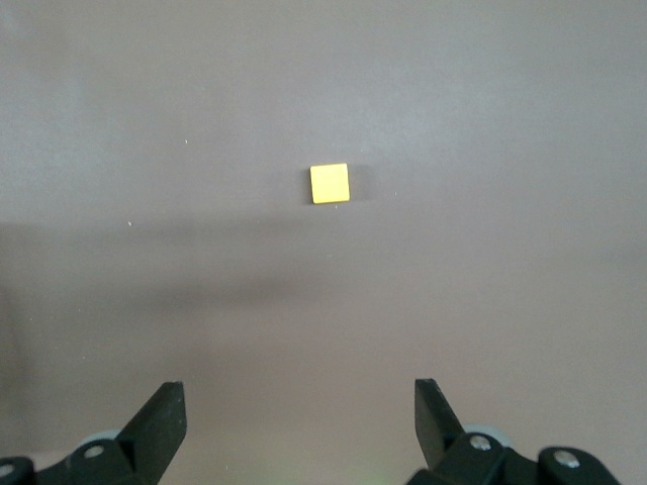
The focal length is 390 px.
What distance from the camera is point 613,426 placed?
2.158ft

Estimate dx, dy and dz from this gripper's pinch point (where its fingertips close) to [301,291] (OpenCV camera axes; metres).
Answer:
(-0.027, 0.014, 0.446)

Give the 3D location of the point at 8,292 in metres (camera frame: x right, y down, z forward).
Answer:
(-0.497, 0.076, 0.607)

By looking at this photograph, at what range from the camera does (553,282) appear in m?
0.607

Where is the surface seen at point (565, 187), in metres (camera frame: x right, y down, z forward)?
(0.357, -0.085, 0.579)

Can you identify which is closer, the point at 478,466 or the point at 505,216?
the point at 478,466

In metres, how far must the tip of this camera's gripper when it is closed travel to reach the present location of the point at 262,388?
0.518

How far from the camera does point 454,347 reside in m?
0.628

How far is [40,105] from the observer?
55.2 cm

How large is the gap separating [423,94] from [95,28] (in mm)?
463

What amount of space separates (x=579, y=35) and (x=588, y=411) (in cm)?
59.0

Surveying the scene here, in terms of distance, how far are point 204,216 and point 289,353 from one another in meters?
0.253

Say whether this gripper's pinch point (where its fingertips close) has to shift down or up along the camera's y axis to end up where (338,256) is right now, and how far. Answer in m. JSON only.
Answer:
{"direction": "up", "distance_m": 0.041}

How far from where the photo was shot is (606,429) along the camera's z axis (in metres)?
0.659

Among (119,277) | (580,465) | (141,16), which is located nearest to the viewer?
(580,465)

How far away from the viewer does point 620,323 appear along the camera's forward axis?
62.1cm

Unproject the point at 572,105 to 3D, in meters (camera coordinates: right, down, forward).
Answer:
(0.354, -0.199, 0.556)

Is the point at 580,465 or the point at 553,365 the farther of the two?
the point at 553,365

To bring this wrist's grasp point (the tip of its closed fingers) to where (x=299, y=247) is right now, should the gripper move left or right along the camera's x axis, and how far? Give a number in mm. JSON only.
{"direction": "left", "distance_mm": 29}

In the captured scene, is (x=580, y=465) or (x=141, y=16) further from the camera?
(x=141, y=16)

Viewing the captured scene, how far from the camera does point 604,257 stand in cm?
60.0

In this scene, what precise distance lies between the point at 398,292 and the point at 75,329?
1.699 ft

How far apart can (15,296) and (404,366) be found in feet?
2.057

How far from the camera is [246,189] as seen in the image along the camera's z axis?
578 millimetres

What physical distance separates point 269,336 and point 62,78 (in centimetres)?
48.1

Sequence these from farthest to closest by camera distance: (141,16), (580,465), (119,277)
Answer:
(119,277), (141,16), (580,465)

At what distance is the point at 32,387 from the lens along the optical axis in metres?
0.639
